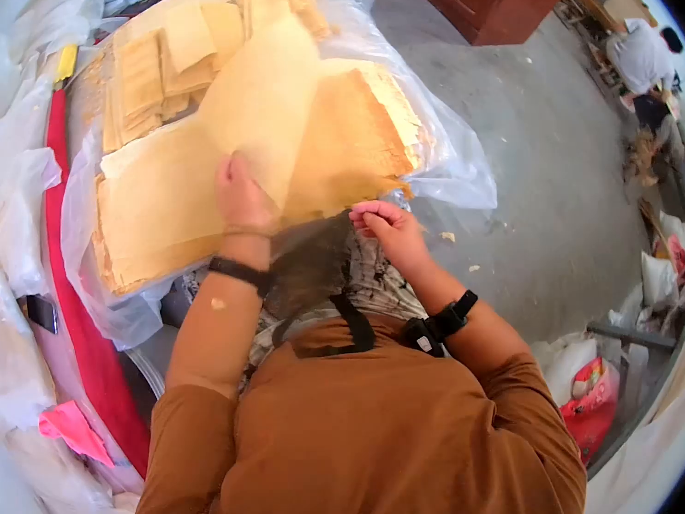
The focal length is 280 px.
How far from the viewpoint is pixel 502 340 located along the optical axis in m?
0.33

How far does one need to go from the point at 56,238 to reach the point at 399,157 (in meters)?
0.74

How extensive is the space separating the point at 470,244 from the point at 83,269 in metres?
1.25

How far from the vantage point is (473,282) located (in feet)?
3.40

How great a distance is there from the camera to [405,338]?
0.38 metres

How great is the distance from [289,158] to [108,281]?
1.626 feet

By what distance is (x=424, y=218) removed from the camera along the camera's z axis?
103.1 centimetres

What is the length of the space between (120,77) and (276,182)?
529mm

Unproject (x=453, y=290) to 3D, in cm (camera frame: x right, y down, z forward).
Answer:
(15.1, 4.5, 36.3)

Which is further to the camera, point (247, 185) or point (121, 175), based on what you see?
point (121, 175)

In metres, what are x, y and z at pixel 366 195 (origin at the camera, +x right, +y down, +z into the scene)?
(0.045, -0.114, 0.519)

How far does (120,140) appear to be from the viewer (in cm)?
44.6

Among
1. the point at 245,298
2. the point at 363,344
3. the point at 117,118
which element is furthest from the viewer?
the point at 117,118

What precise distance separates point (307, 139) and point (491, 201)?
405 mm

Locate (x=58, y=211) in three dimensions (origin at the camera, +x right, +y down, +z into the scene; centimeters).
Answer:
(-60.7, -9.7, 37.3)

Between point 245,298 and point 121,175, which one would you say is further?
point 121,175

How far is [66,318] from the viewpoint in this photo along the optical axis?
371 mm

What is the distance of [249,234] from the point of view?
1.126ft

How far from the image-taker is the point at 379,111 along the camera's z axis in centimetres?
51.3

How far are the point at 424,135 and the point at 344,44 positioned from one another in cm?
28.6

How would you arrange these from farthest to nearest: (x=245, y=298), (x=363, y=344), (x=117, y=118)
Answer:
(x=117, y=118)
(x=363, y=344)
(x=245, y=298)

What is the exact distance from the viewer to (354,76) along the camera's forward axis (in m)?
0.51
